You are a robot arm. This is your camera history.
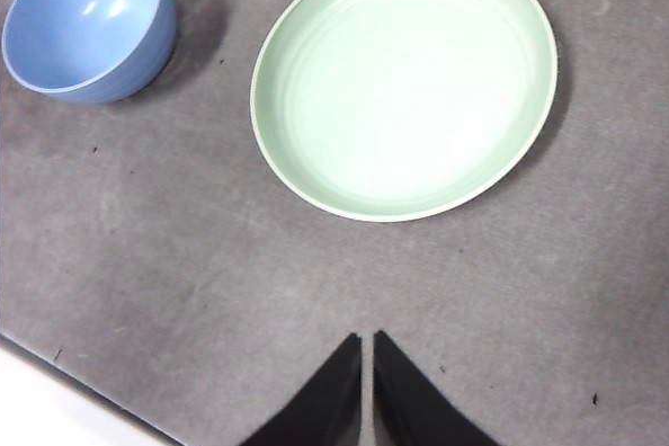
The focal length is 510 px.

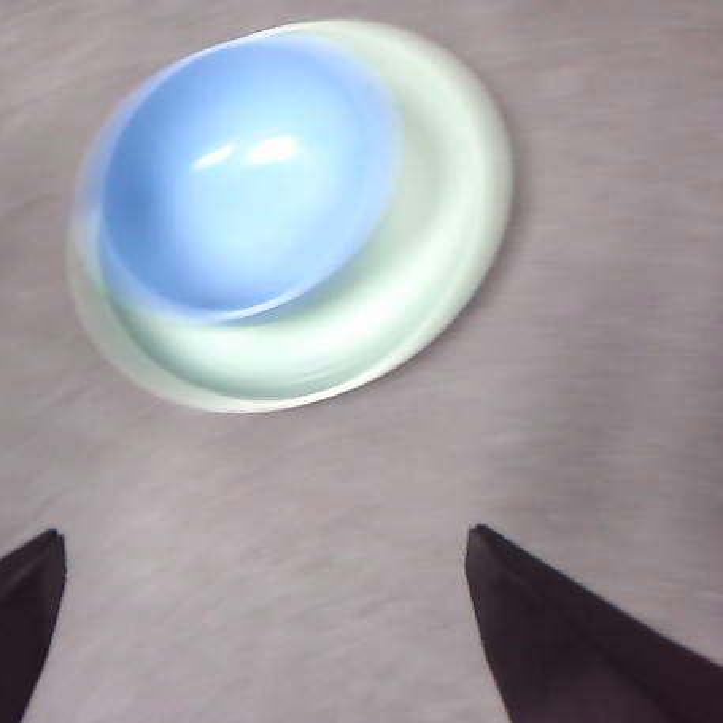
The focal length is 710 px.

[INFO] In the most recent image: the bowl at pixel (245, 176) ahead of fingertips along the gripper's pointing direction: 29.2 centimeters
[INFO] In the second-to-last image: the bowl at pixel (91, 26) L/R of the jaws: left
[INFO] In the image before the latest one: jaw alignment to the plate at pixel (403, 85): right: 2.7 centimeters, up: 3.6 centimeters
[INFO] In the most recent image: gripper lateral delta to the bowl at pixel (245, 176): left: 1.1 centimeters
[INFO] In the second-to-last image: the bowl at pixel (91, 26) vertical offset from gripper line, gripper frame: up: 7.4 centimeters
